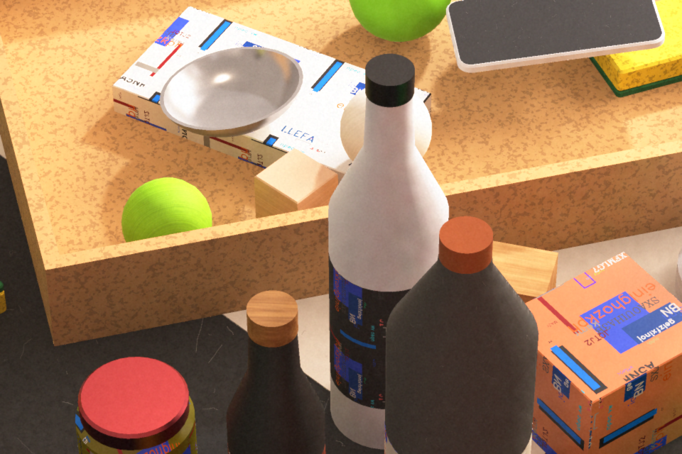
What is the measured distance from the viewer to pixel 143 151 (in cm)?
194.4

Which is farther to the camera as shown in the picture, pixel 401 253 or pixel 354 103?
pixel 354 103

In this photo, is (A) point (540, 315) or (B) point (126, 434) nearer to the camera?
(B) point (126, 434)

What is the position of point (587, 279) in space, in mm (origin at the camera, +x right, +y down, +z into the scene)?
(164, 35, 1725)

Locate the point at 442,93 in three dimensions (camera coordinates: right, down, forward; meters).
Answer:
(0.078, -0.103, 1.991)

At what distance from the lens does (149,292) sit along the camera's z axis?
70.51 inches

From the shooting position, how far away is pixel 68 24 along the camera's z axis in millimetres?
2053

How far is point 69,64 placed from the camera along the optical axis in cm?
201.8

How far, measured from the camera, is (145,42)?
2036 mm

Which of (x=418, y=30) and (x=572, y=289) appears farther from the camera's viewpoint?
(x=418, y=30)

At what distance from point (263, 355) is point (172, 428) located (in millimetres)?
117

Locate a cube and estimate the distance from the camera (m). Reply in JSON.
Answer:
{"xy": [293, 185], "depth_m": 1.854}

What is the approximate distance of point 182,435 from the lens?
161.5cm

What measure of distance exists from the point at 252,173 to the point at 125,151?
99 mm

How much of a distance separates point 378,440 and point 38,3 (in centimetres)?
54.3

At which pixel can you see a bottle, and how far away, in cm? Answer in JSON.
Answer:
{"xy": [274, 386], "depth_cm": 153.0}

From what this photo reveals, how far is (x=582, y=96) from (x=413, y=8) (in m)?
0.15

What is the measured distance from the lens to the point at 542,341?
66.30 inches

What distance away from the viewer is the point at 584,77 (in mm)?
2003
